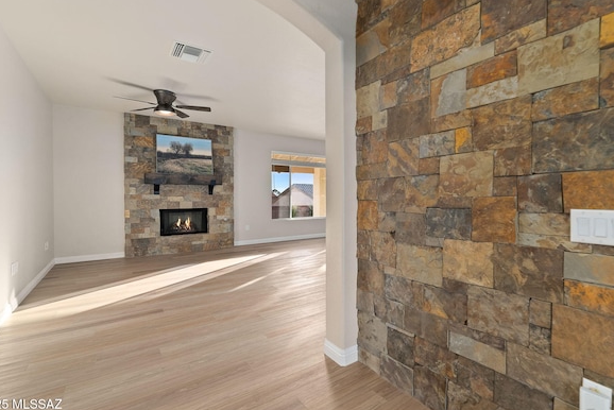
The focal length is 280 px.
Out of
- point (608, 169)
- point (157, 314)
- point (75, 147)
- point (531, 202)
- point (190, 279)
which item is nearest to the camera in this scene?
point (608, 169)

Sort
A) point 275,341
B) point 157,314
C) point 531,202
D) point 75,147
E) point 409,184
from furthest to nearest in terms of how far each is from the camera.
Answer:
point 75,147 > point 157,314 > point 275,341 > point 409,184 > point 531,202

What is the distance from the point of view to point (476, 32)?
1210 mm

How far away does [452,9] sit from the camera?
1.29m

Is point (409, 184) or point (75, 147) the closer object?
point (409, 184)

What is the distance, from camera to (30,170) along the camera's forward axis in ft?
10.9

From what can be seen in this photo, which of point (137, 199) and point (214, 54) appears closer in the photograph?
point (214, 54)

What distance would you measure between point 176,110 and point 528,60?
4214mm

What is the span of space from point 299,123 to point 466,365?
5.19m

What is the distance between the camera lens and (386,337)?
168 cm

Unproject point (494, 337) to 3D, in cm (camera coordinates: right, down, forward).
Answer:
(80, 56, 118)

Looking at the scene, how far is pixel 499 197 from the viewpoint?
1.15 m

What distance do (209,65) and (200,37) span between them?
561 mm

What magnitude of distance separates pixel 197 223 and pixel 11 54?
374 cm

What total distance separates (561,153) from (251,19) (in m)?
2.42

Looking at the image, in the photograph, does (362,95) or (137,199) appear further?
(137,199)

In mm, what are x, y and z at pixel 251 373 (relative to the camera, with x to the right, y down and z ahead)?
(-351, 1060, 1771)

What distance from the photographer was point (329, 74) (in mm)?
1868

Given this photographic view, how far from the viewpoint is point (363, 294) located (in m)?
1.83

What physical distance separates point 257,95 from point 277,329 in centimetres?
332

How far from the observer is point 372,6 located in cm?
171

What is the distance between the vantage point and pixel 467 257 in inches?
50.2

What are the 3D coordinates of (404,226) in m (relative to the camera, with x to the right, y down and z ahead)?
(0.55, 0.12, 1.56)
